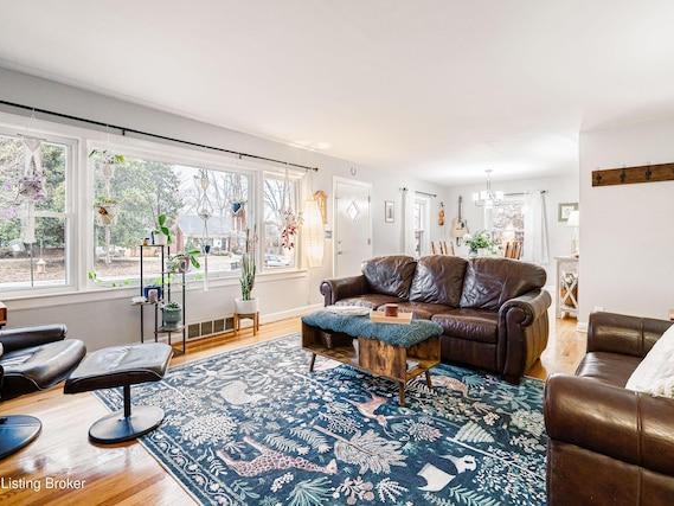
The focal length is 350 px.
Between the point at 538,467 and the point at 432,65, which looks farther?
the point at 432,65

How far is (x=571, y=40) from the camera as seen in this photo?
2.27 meters

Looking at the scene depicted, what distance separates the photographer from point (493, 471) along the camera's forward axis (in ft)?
5.50

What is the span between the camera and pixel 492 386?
2.64 m

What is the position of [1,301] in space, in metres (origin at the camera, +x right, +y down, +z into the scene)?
(-2.54, 0.37, 2.62)

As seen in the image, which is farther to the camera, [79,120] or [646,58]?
[79,120]

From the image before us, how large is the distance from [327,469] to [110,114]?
3.44 m

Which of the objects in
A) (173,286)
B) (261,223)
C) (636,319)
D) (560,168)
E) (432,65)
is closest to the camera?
(636,319)

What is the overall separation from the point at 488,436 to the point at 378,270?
8.10 ft

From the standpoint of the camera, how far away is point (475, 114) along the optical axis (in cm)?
364

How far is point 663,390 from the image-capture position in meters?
1.13

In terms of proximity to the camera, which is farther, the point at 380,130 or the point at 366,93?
the point at 380,130

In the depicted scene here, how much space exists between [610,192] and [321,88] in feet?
11.7

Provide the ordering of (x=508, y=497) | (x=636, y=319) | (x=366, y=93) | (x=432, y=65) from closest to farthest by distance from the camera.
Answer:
1. (x=508, y=497)
2. (x=636, y=319)
3. (x=432, y=65)
4. (x=366, y=93)

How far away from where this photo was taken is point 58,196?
298 centimetres

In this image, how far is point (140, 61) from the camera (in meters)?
2.55

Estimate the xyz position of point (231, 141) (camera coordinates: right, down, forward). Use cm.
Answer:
(-126, -133, 416)

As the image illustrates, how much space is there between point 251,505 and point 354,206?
491cm

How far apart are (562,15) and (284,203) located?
3530 mm

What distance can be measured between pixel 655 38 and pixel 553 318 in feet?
12.5

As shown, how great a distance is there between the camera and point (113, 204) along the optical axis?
3.15 meters

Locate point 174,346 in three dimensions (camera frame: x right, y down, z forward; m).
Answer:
(-1.68, 0.97, 3.60)

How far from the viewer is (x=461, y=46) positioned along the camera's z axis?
235cm
